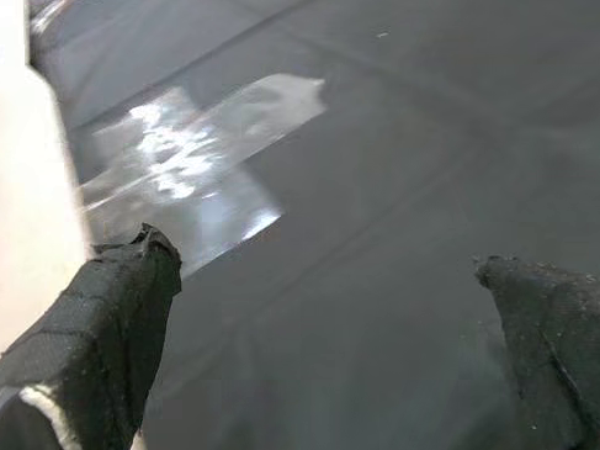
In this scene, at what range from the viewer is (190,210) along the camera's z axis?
9.08 inches

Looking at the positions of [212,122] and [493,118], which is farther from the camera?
[212,122]

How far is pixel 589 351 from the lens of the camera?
0.07 metres

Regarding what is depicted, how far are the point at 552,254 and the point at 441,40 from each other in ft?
0.48

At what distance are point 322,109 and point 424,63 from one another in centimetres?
5.6

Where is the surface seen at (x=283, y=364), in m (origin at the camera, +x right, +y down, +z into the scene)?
(-0.005, 0.044, 0.160)

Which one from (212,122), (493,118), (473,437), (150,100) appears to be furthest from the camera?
(150,100)

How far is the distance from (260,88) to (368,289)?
16.1 centimetres

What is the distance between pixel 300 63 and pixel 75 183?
0.15 metres

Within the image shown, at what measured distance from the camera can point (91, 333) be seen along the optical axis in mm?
67

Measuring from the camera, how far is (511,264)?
0.10 metres

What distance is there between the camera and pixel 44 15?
53.6cm

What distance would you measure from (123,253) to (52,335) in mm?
24

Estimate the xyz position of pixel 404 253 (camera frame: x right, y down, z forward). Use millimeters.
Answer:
(36, 10, 174)

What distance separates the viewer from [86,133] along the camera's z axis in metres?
0.33

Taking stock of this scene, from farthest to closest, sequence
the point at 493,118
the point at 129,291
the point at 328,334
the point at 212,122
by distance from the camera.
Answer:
the point at 212,122 > the point at 493,118 > the point at 328,334 > the point at 129,291

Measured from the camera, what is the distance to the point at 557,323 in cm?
7.8

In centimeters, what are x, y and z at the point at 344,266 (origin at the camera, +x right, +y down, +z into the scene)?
(1.6, 1.5, 17.9)

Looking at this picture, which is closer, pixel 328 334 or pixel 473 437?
pixel 473 437

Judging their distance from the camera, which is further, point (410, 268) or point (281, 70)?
point (281, 70)

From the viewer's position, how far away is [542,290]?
83 mm

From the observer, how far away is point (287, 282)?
0.596ft

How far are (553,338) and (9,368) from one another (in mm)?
78
